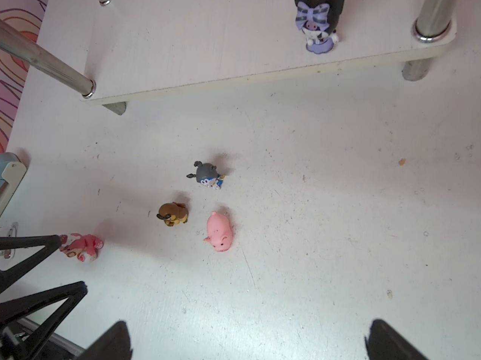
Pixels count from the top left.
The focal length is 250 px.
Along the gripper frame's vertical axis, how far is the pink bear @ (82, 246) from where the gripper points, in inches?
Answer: It's 6.5 in down.
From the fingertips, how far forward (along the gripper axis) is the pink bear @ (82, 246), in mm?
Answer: 257 mm forward.
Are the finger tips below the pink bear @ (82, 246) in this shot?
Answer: Yes.
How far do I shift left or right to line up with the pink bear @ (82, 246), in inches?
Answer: 10.4 in to the left or so.
